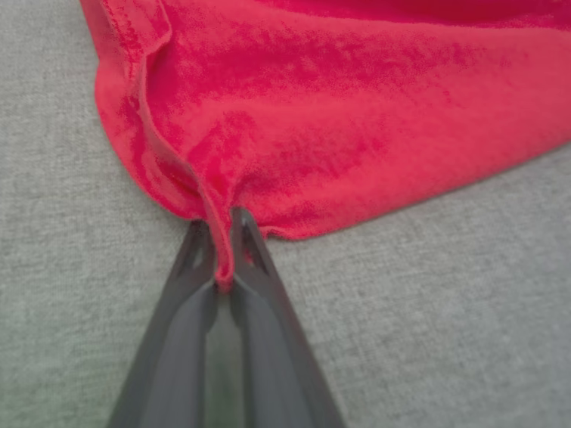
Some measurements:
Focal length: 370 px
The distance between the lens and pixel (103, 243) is 91 millimetres.
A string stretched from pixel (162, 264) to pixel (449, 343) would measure 71 millimetres.
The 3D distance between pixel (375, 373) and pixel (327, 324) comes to 14 millimetres.
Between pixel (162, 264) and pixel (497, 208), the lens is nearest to pixel (162, 264).
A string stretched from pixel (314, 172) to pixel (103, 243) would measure 61 millimetres.
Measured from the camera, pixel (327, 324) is 91 millimetres away.
